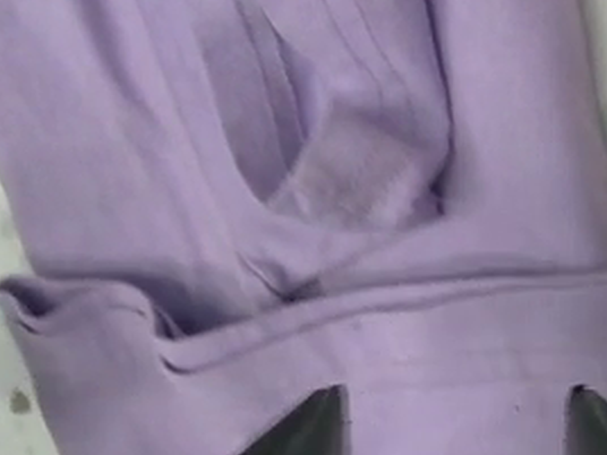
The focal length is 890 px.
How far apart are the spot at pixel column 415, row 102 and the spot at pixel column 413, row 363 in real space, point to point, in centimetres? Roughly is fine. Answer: 6
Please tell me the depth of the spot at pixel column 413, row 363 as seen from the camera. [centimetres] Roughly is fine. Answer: 21
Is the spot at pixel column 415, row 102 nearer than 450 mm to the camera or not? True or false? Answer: True.
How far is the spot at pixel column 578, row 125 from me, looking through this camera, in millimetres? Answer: 176
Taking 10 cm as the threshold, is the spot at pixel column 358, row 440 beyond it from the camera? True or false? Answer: True.
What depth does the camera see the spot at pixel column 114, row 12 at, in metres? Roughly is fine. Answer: 0.28
